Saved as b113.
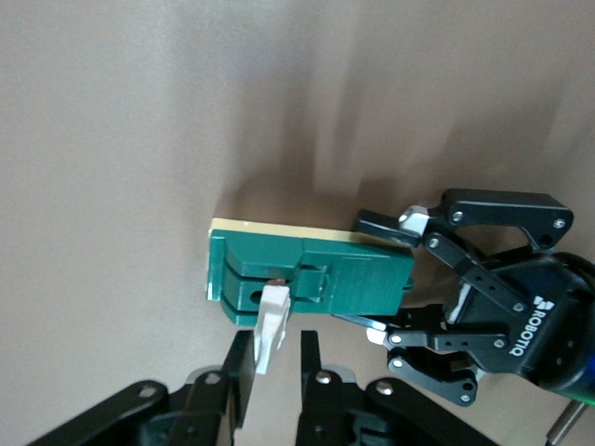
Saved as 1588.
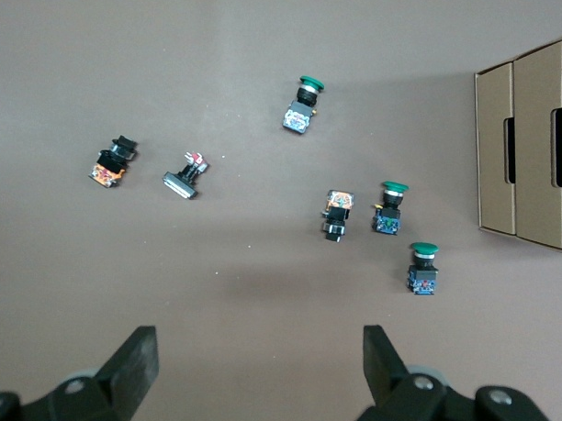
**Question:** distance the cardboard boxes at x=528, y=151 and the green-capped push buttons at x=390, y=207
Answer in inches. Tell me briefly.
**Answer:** Just about 7.5 inches.

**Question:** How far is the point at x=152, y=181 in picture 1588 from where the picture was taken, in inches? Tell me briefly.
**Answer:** 21.5 inches, roughly.

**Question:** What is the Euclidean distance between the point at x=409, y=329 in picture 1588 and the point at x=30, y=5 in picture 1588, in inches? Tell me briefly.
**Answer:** That's roughly 30.0 inches.

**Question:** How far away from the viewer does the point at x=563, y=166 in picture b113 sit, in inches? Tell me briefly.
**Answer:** 8.8 inches.

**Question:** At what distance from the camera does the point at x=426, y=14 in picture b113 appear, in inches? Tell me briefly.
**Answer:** It's roughly 7.1 inches from the lens.

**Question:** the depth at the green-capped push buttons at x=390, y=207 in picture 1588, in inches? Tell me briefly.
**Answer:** Maybe 21.5 inches.

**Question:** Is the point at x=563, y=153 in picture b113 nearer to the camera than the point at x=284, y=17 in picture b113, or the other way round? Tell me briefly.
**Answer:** The point at x=284, y=17 in picture b113, by the look of it.

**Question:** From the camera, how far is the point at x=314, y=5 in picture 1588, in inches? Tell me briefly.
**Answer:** Its depth is about 20.5 inches.

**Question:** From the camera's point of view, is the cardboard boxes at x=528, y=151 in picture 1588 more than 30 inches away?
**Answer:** no

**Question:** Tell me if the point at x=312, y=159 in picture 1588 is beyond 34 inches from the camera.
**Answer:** no

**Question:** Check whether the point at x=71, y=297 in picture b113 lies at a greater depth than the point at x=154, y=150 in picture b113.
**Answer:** yes

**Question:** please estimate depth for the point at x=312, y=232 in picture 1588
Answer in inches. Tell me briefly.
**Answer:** I'd estimate 22.2 inches.

